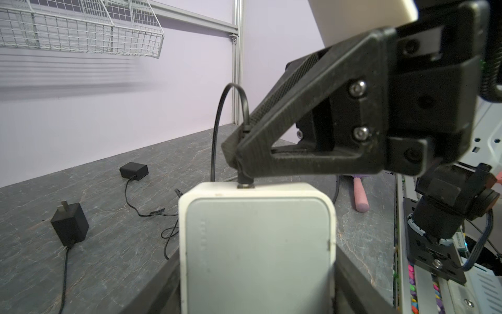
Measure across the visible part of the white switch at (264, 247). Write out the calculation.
Real span ≈ 6.7 cm
Edge pixels: (179, 247), (336, 247)
Span in the image = 336 - 179 = 157 px
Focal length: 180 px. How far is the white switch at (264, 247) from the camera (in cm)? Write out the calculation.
Depth = focal length * real span / span in the image = 180 * 6.7 / 157 = 7.7 cm
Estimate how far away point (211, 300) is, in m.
0.07
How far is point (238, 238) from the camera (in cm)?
7.4
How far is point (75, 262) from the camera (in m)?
0.26
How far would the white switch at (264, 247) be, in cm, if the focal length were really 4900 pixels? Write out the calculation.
Depth = focal length * real span / span in the image = 4900 * 6.7 / 157 = 209.1 cm
